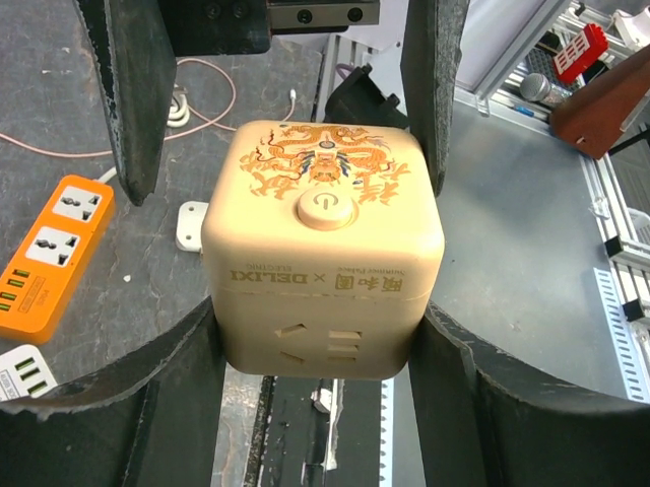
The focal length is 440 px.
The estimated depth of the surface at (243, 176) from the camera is 0.11 m.
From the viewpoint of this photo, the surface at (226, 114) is 0.58 m away.
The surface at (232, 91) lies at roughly 0.60 m from the camera.
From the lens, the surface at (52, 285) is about 0.37 m away.
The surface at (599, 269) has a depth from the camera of 0.67 m.
